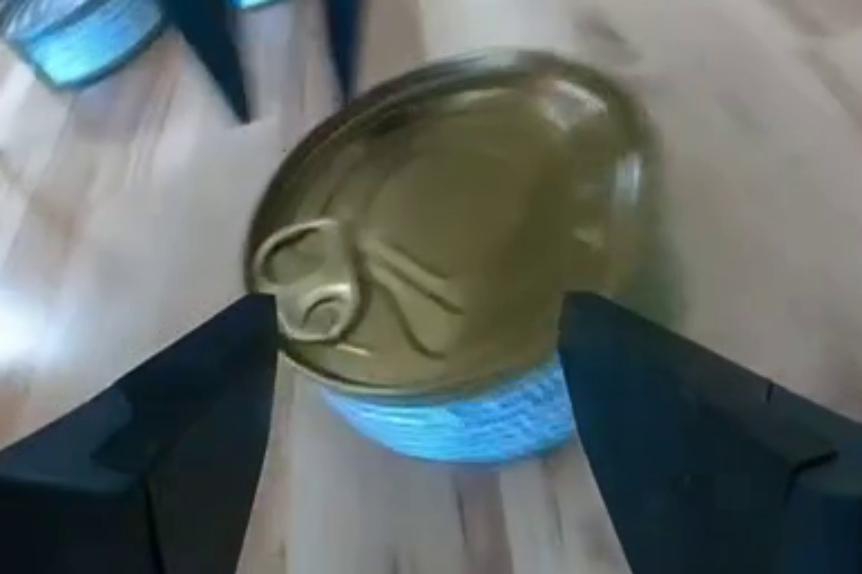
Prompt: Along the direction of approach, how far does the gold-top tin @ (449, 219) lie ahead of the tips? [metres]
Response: Around 0.034 metres forward.

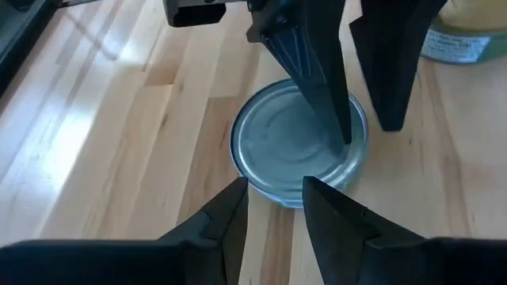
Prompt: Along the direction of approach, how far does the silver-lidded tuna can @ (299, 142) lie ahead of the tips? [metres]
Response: Around 0.053 metres forward.

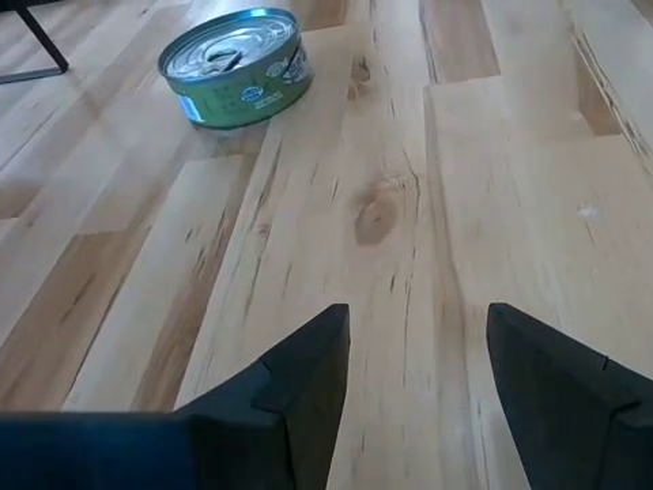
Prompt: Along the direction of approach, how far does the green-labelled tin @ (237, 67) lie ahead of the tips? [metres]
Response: Around 0.157 metres forward.

